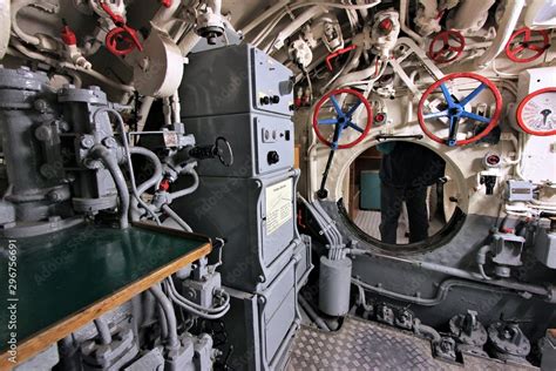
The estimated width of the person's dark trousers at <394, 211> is thirty-seven centimetres.
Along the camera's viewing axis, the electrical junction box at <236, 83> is one hundred two centimetres out.
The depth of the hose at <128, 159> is seventy-eight centimetres.
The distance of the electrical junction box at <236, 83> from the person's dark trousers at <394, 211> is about one hundred eighty-two centimetres.
